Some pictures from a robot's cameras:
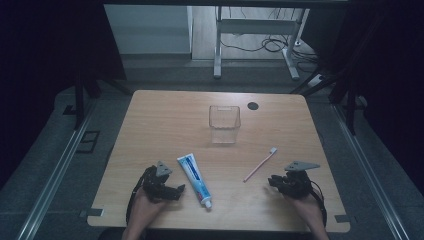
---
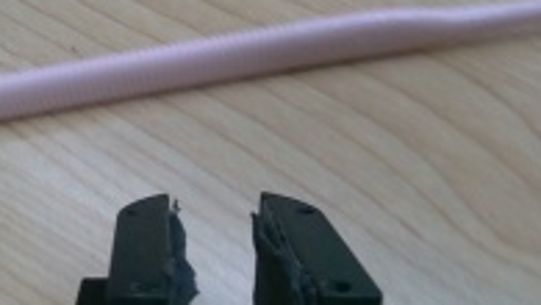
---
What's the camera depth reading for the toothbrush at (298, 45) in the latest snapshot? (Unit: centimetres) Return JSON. {"result_cm": 16.3}
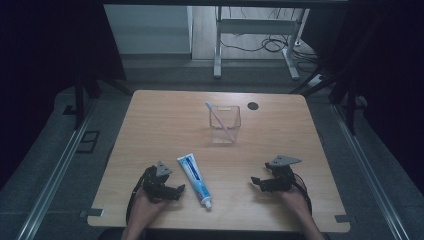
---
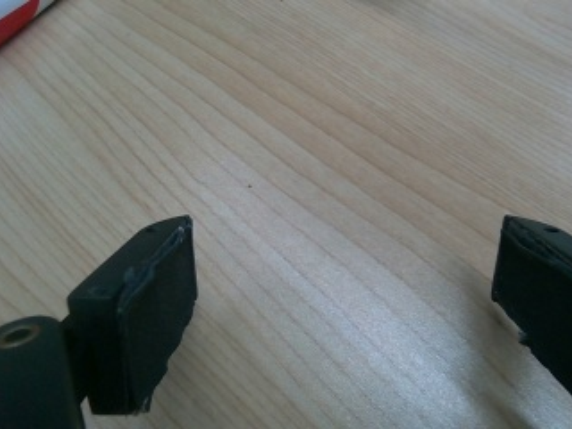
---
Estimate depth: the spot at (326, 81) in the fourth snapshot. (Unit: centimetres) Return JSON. {"result_cm": 15.7}
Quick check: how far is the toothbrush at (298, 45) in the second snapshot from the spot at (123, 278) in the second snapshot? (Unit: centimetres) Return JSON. {"result_cm": 10.1}
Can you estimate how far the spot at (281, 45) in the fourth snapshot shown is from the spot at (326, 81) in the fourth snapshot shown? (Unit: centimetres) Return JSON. {"result_cm": 3.2}
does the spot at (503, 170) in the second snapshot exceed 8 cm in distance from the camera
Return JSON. {"result": true}
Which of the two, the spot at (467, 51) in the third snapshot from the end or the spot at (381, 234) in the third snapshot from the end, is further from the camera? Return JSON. {"result": "spot at (467, 51) in the third snapshot from the end"}
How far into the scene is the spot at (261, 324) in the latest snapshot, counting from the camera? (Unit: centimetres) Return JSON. {"result_cm": 10.8}
